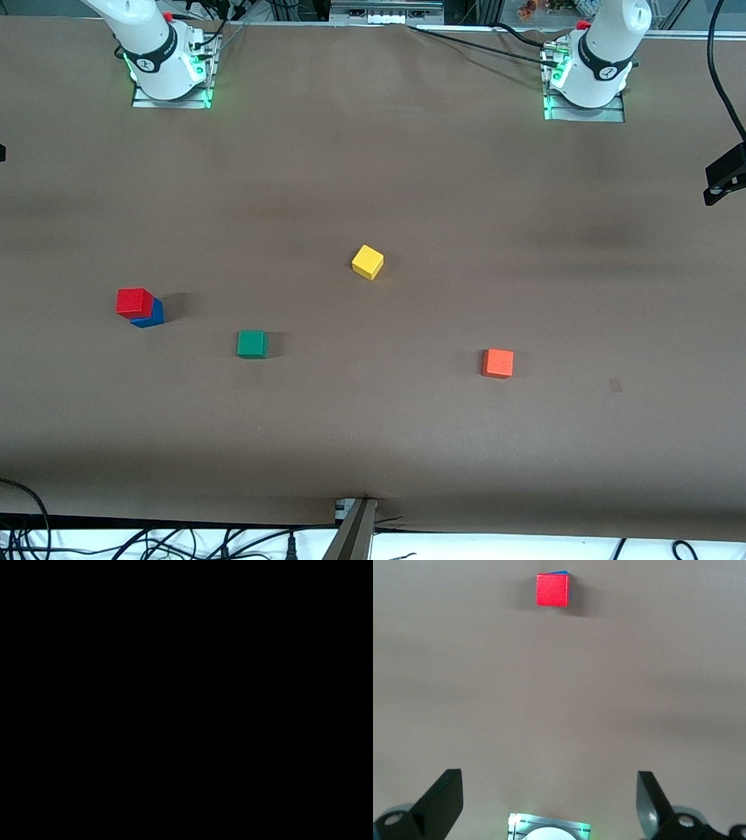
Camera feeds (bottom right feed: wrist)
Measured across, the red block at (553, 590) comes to 2 inches.
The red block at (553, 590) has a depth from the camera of 19 inches.
